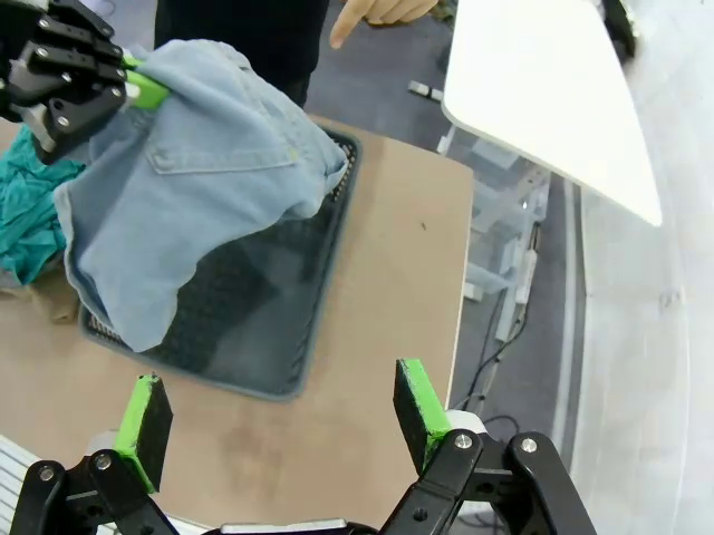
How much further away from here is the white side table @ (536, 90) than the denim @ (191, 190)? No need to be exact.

Approx. 55 centimeters.

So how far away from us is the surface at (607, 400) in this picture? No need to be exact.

Approx. 131 centimeters.

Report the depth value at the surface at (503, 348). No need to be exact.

Approx. 155 centimeters.

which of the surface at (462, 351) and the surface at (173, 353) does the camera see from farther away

The surface at (462, 351).

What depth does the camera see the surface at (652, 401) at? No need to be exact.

Approx. 108 centimeters.

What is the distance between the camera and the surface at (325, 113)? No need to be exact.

Approx. 173 centimeters.

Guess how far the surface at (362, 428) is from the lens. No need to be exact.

Approx. 46 centimeters.

